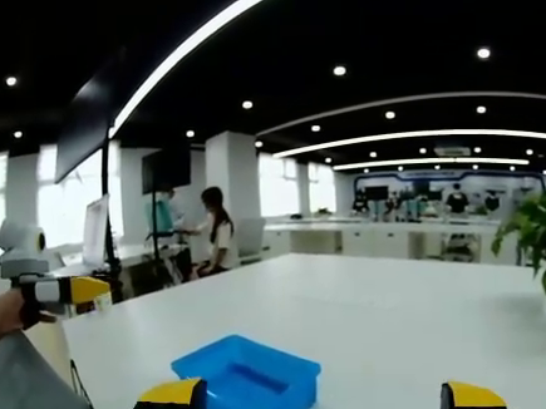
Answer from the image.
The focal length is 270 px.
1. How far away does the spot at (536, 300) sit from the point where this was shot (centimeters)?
38.9 centimeters
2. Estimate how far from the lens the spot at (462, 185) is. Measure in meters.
4.307 meters
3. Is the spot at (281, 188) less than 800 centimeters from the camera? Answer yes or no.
Yes
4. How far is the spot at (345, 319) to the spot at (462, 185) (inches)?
206.9 inches
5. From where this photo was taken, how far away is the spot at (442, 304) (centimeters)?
50.6 centimeters
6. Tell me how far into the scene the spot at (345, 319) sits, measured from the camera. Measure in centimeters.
50.8 centimeters
